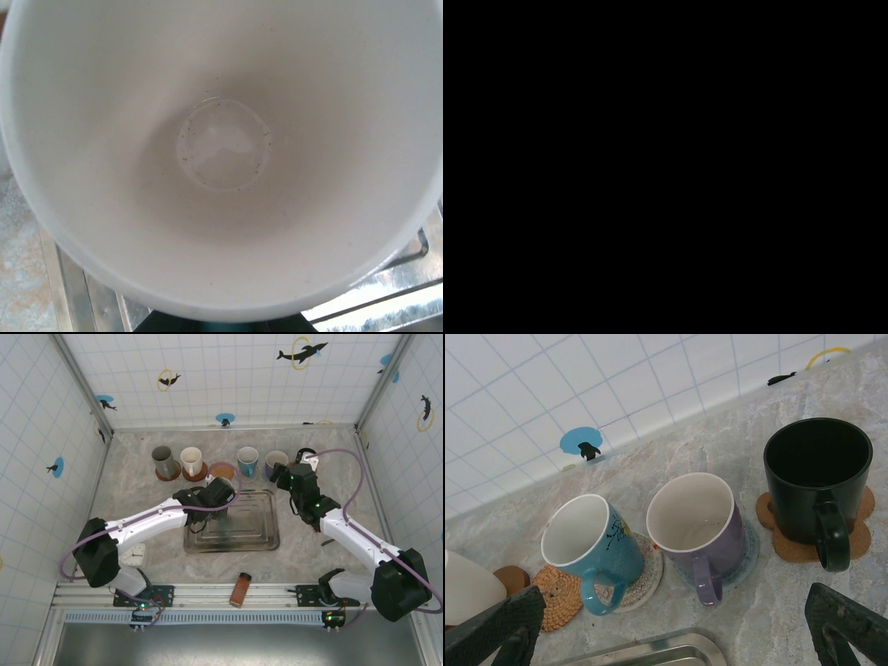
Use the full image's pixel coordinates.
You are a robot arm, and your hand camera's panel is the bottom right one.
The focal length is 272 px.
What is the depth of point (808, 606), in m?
0.093
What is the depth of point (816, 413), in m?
0.381
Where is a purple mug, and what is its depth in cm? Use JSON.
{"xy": [698, 524], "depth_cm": 32.7}
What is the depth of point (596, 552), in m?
0.248
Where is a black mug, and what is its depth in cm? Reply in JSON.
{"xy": [816, 477], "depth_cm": 29.2}
